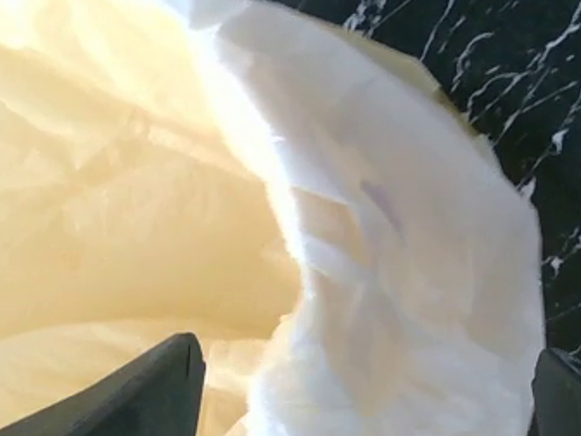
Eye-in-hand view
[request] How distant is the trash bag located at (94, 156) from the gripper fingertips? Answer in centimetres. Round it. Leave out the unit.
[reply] 23
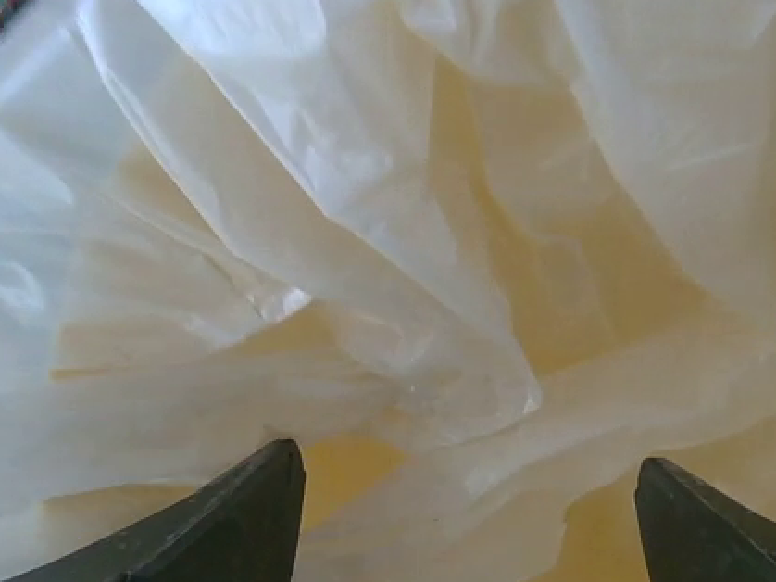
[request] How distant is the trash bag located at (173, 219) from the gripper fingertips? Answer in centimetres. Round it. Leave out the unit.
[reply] 7
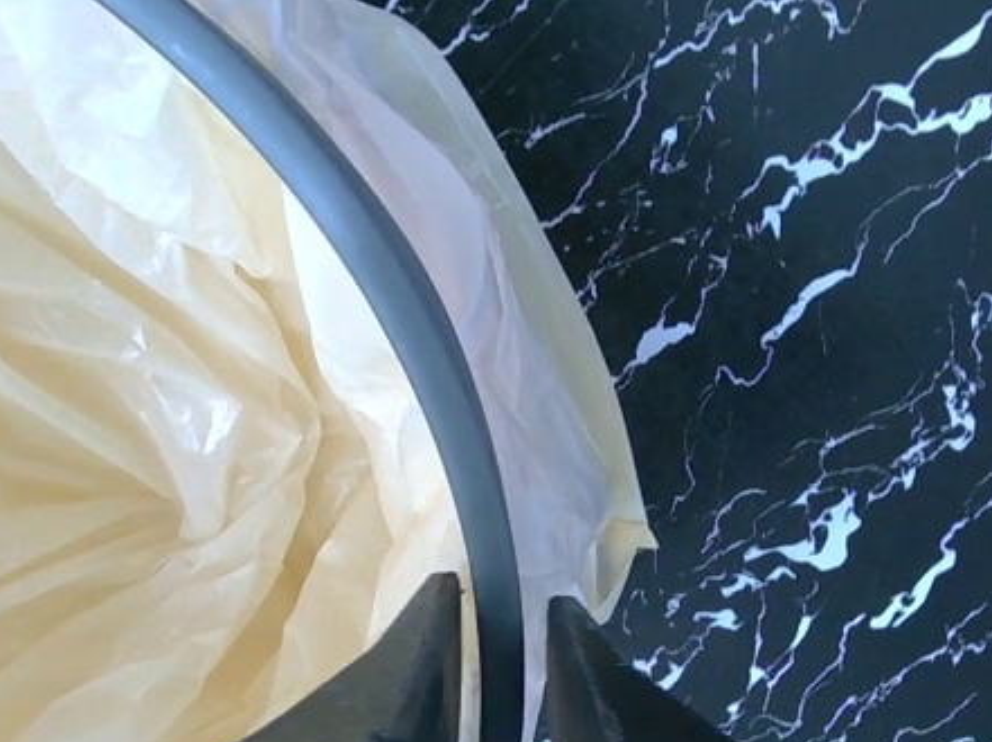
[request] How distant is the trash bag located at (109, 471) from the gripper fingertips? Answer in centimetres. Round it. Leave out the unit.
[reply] 22
